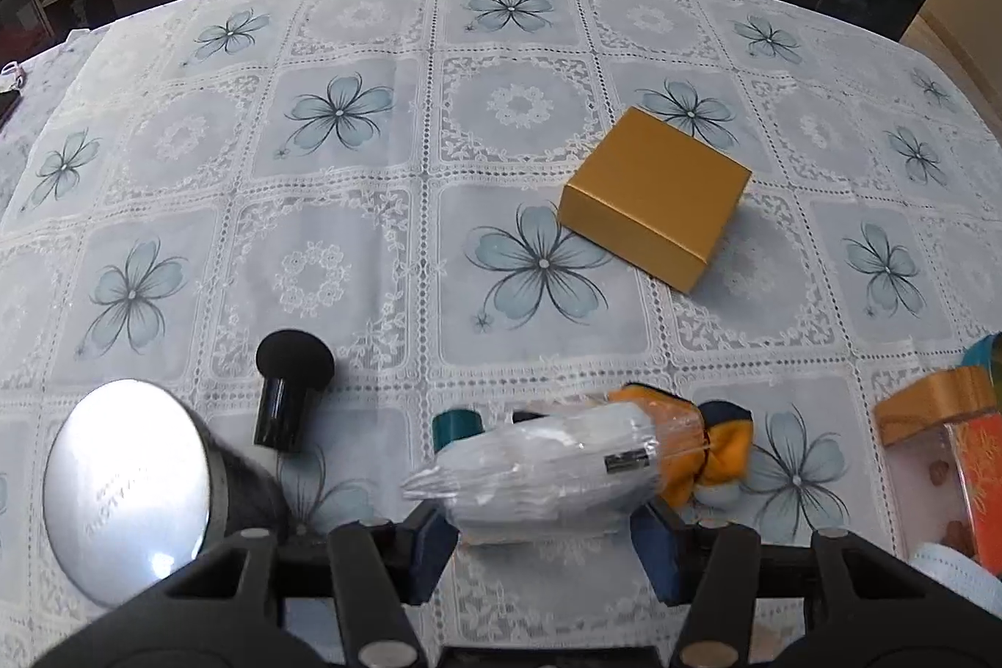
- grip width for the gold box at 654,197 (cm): 8.6
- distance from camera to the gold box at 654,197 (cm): 28.8
